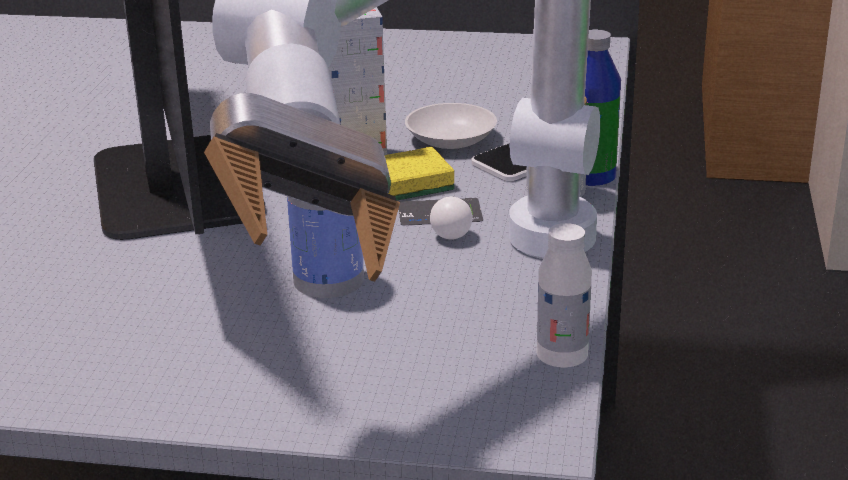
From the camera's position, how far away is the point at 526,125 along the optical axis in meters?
1.25

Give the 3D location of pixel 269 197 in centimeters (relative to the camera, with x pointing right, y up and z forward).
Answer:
(-16.7, 4.6, 143.0)

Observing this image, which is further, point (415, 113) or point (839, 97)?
point (839, 97)

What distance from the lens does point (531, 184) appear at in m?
1.29

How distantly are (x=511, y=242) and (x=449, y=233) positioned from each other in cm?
6.2

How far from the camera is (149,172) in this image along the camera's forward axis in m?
1.41

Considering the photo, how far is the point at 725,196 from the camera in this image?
2785 millimetres

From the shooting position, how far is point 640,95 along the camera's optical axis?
3.28 m

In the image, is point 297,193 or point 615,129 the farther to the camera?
point 615,129

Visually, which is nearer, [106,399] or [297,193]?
[297,193]

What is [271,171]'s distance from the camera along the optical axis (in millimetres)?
825

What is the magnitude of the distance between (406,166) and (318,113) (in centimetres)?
58.4

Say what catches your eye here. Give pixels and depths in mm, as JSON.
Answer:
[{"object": "bowl", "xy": [450, 124], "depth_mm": 1579}, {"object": "monitor", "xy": [158, 184], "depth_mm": 1420}]

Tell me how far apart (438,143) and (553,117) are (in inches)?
11.06

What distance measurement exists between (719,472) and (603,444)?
18.0cm

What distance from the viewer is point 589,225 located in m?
1.29

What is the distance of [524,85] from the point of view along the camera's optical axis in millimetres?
1699

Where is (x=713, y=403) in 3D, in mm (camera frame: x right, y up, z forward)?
(466, -263, 2137)
